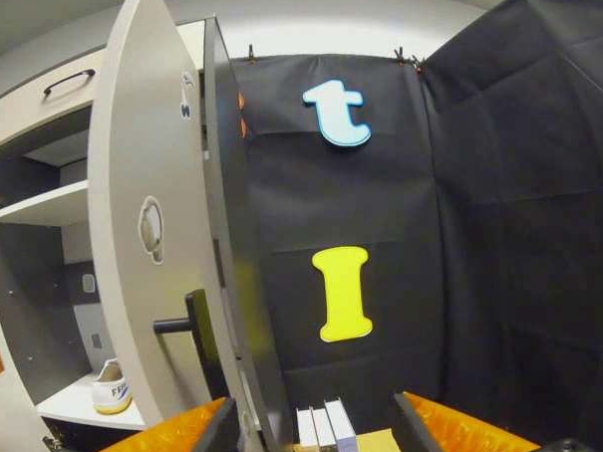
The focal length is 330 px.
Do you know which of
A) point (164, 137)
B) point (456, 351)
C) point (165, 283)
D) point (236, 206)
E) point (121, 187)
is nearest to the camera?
point (121, 187)

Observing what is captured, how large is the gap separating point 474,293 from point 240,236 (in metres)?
0.730

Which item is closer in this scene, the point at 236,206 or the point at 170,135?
the point at 170,135

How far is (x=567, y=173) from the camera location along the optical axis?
50.5 centimetres

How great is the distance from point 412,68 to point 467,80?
1.129 ft

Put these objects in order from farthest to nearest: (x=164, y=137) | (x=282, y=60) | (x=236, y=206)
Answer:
(x=282, y=60) → (x=236, y=206) → (x=164, y=137)

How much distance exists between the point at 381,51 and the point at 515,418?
5.004ft

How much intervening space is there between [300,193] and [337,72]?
55.3 centimetres

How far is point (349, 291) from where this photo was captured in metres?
0.941

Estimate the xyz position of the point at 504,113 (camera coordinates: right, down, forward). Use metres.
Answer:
(0.529, -0.354, 0.675)

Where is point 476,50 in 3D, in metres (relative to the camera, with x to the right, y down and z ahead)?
(0.511, -0.618, 0.715)

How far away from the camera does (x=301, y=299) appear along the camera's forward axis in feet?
3.024

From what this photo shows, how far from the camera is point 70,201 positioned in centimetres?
47.7

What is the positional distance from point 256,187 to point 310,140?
0.241 m

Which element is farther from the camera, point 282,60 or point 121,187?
point 282,60

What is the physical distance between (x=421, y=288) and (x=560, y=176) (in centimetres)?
60.1

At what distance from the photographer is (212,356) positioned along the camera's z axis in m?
0.178

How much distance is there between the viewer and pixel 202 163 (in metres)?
0.411

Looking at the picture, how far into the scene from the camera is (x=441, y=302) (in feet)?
3.183

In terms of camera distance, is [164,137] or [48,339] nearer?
[164,137]

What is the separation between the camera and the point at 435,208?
99.9 centimetres

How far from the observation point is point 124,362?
5.65 inches

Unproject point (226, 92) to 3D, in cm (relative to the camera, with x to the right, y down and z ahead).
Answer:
(-13.7, -28.2, 53.0)
